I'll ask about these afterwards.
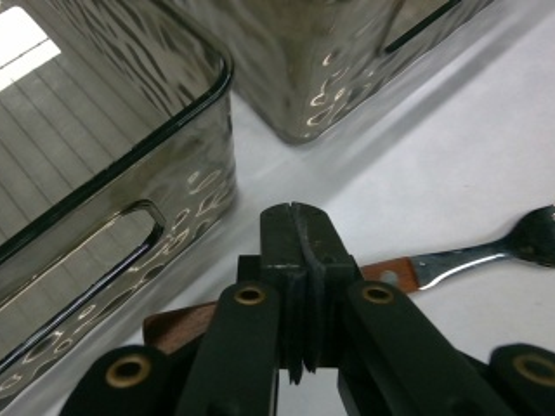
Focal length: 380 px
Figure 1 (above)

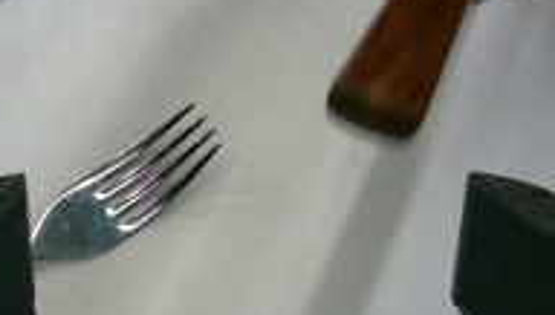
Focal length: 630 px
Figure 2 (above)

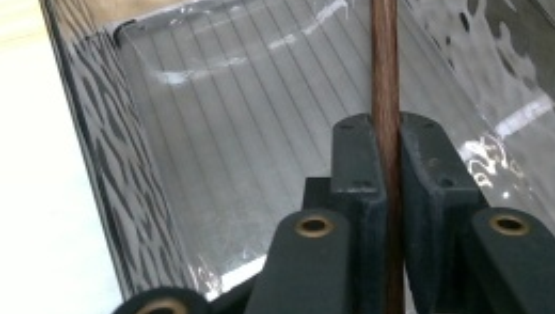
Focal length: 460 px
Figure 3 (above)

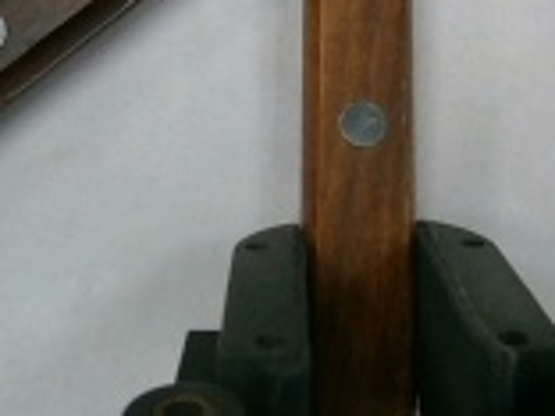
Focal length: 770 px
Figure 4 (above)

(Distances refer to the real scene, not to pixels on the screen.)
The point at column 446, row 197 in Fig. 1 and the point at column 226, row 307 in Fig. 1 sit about 12.2 cm from each other.
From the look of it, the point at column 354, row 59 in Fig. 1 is 12.5 cm from the camera.
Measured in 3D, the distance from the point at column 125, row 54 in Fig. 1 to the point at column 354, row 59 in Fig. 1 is 8.4 cm.
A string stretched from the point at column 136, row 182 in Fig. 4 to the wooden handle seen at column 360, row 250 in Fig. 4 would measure 3.8 cm.
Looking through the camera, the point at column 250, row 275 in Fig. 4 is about 8.3 cm away.
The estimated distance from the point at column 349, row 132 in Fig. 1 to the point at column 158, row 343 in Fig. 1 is 11.4 cm.
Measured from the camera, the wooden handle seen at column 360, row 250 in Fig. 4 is 8.8 cm away.
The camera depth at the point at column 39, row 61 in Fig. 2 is 20.6 cm.
